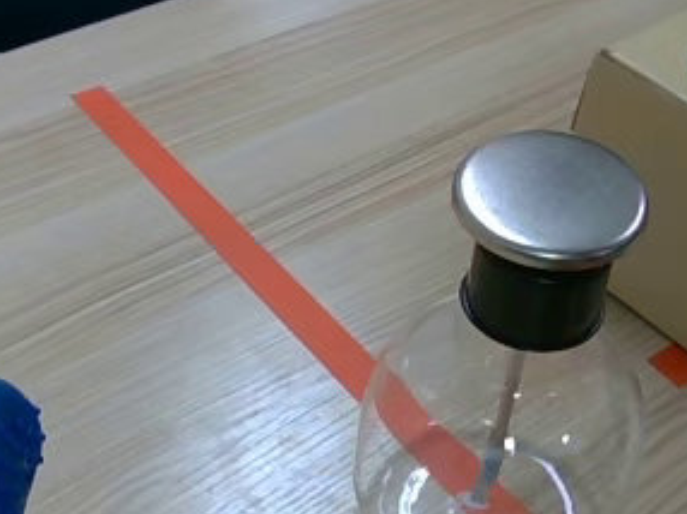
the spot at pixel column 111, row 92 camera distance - 52.1 cm
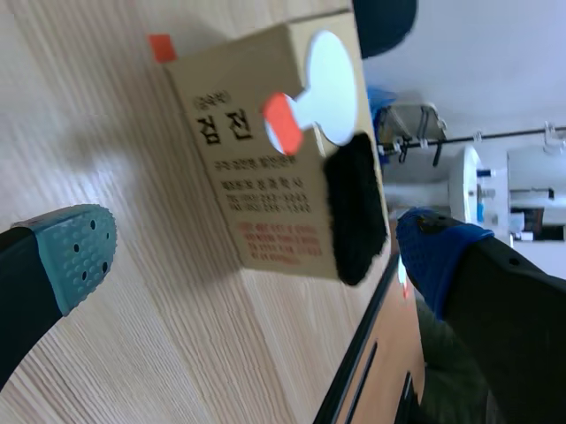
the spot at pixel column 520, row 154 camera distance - 221.4 cm
